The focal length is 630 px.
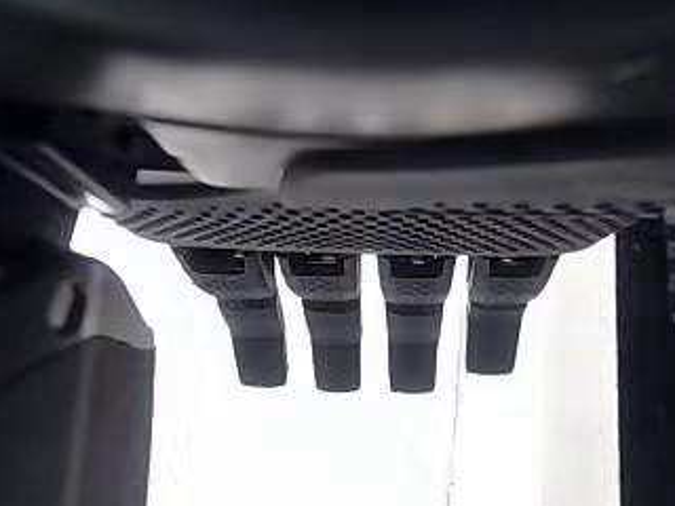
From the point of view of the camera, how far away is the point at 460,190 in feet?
0.222

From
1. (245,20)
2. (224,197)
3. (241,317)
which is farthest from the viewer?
(241,317)

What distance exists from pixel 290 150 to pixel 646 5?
3.2 cm

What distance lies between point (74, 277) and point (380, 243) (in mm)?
42

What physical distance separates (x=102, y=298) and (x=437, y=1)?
0.048 meters

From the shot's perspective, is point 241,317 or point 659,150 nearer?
point 659,150

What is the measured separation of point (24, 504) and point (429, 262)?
0.263 feet

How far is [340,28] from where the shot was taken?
0.167 feet

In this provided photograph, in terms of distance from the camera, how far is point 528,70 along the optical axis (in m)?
0.053

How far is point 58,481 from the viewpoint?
0.220 ft

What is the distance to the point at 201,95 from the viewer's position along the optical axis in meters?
0.056

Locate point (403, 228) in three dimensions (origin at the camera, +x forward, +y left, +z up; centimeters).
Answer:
(8.5, -0.9, 0.3)

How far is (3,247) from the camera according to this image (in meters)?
0.064

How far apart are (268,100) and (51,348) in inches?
1.35

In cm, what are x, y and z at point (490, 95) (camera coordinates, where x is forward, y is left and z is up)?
(5.5, -1.3, 1.3)

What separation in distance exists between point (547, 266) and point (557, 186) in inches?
2.37

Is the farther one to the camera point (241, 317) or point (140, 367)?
point (241, 317)

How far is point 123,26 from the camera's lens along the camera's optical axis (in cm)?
5.0

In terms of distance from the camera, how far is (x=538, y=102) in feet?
0.180

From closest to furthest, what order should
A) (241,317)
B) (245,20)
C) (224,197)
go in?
(245,20)
(224,197)
(241,317)

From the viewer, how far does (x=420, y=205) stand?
0.073 metres

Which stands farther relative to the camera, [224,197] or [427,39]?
[224,197]

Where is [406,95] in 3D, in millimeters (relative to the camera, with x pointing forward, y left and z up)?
(55, -6, 13)
